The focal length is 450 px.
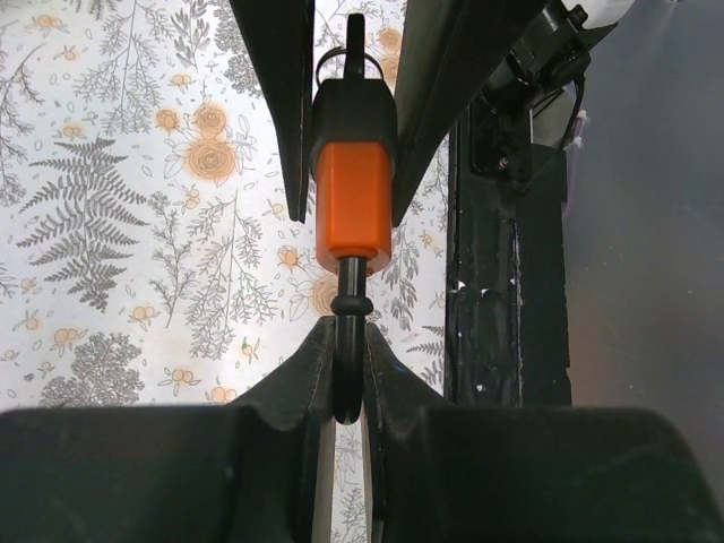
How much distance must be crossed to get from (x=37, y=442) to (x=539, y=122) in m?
0.559

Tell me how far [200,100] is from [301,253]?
179 mm

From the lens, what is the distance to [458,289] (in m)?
0.434

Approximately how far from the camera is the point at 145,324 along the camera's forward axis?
1.196 feet

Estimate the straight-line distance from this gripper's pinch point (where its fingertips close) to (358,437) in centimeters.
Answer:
25.8

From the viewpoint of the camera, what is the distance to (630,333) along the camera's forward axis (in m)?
0.462

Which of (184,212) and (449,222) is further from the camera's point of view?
(449,222)

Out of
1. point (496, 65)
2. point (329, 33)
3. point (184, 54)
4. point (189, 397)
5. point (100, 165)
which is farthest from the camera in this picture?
point (329, 33)

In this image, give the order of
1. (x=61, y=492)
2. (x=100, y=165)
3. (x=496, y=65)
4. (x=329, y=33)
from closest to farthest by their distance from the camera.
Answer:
(x=61, y=492)
(x=496, y=65)
(x=100, y=165)
(x=329, y=33)

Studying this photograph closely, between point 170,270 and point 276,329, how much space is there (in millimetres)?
104

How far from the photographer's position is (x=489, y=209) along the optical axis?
0.462m

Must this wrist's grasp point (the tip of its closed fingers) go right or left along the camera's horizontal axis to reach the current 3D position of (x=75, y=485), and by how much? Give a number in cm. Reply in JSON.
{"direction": "left", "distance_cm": 1.8}

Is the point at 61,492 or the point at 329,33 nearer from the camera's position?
the point at 61,492

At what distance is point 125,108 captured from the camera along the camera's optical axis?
40.5cm

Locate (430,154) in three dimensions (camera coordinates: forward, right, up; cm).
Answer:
(11.9, 2.1, 3.3)

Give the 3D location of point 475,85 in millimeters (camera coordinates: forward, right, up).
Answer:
(101, 28, 43)

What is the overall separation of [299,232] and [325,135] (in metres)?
0.306

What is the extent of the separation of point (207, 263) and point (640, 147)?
51.5 cm

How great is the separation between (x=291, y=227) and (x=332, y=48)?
0.685 feet

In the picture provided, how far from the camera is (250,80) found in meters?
0.439

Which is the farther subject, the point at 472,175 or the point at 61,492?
the point at 472,175

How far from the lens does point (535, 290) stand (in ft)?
1.470

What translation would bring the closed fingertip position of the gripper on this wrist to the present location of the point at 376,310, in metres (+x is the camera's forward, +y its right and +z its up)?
(0.259, 0.022, -0.014)

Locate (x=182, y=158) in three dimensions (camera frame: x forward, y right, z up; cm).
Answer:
(40.5, -15.6, 10.7)

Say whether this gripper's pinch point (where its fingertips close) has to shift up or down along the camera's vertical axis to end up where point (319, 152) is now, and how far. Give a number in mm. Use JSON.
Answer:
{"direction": "up", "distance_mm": 49}

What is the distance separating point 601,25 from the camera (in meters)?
0.357

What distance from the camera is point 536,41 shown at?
376mm
